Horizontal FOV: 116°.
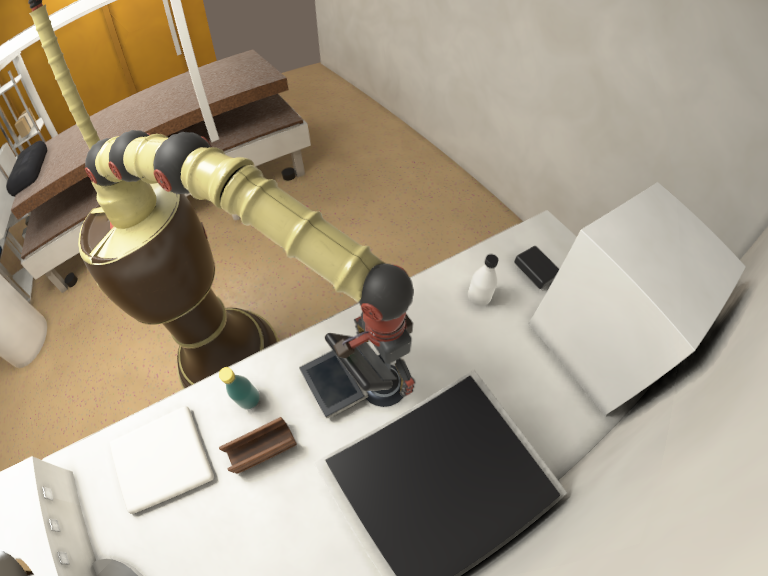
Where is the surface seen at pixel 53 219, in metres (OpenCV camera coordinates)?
(-2.245, -0.465, 1.847)

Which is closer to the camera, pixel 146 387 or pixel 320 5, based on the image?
pixel 146 387

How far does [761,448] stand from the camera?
0.162m

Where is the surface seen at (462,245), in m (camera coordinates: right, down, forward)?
(0.475, -0.257, 2.243)

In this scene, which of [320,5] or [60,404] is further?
[320,5]

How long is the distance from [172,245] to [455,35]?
2.138 meters

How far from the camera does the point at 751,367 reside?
0.970 ft

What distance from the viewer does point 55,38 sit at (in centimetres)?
55.9

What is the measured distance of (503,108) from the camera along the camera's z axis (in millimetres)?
2034

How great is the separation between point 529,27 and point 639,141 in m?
0.822

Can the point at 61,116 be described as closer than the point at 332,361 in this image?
No

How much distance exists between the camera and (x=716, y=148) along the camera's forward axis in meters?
1.024

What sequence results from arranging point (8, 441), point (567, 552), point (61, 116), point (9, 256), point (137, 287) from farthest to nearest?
point (61, 116) > point (9, 256) > point (8, 441) > point (137, 287) > point (567, 552)

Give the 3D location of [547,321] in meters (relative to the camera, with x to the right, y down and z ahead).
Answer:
(0.404, 0.083, 0.872)

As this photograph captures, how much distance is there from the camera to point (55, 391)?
163.1 centimetres

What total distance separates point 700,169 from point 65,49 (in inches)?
190.61

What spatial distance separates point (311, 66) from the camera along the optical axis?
3966mm

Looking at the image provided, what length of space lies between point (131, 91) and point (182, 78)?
1.410m

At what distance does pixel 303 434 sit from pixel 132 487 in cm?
45.2

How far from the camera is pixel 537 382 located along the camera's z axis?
85.5cm

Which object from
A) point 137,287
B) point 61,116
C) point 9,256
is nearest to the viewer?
point 137,287

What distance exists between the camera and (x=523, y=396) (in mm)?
836

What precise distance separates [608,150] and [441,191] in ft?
3.993
